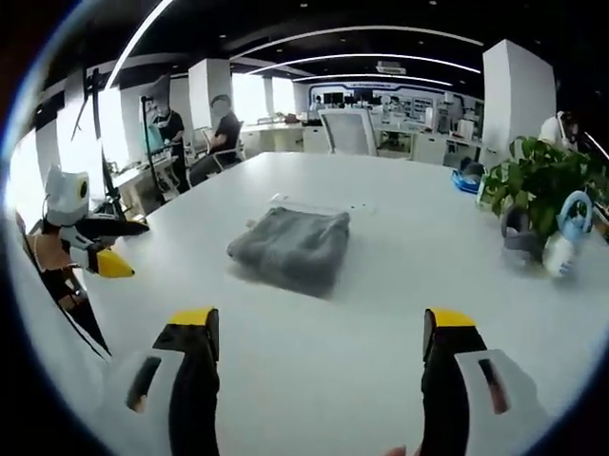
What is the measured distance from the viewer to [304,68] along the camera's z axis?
540.5 cm

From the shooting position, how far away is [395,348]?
0.656 ft

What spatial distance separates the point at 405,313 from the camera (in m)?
0.24

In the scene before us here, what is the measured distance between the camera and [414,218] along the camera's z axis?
0.45 meters

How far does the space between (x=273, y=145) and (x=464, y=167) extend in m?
3.24

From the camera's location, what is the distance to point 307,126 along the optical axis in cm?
269.6

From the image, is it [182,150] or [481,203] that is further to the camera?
[182,150]

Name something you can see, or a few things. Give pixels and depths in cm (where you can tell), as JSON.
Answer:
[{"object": "towel", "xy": [290, 246], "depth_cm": 33.0}, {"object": "plant", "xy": [542, 185]}, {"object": "table", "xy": [400, 237], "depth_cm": 39.3}]

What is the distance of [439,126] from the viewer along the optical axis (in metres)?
2.56

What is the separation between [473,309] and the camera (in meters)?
0.22

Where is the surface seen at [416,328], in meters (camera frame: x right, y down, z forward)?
(0.136, 0.143, 0.219)

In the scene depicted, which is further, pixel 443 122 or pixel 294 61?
pixel 294 61

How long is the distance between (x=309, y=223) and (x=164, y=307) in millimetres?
320

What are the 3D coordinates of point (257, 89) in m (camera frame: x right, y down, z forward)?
(-1.739, -3.980, 4.910)

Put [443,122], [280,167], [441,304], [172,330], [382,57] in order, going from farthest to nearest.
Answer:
[382,57] → [443,122] → [280,167] → [441,304] → [172,330]

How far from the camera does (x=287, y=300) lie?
10.92 inches

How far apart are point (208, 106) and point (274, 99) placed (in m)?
2.68

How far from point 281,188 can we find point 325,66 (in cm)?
687.3
